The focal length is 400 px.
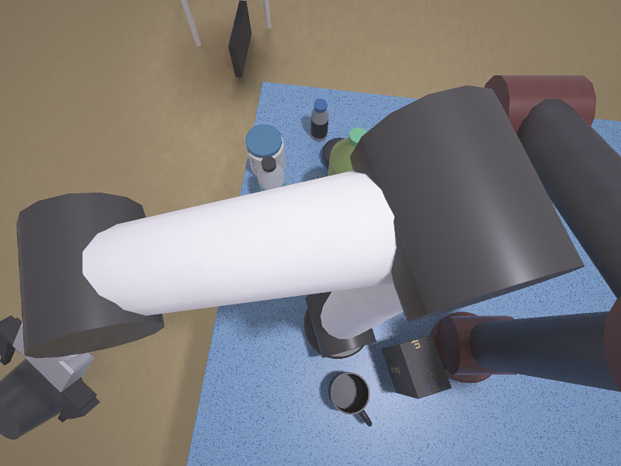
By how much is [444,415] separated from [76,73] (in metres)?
2.228

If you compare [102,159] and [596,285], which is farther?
[102,159]

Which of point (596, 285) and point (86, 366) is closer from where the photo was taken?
point (86, 366)

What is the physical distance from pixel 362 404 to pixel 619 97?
2.148m

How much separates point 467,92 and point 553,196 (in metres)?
0.316

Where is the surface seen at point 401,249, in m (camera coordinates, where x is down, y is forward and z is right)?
(0.010, 0.241, 0.055)

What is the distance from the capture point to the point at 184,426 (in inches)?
59.93

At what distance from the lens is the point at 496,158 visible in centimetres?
22.6

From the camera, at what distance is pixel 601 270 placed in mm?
406

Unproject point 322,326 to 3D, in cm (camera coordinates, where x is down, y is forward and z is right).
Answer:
(17.5, 75.2, 2.2)

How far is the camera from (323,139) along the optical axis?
1.029 m

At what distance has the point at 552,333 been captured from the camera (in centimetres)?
49.1

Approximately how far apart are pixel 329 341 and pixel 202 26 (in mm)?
1996

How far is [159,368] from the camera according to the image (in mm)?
1587

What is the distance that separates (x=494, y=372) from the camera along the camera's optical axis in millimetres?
745

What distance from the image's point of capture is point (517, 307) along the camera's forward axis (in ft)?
2.966

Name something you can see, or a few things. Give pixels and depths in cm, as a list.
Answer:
- bottle (319, 120): 94.8 cm
- jar (264, 146): 89.0 cm
- mug (350, 394): 83.9 cm
- cup (27, 401): 46.4 cm

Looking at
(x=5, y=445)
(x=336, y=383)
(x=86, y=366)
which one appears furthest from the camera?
(x=5, y=445)
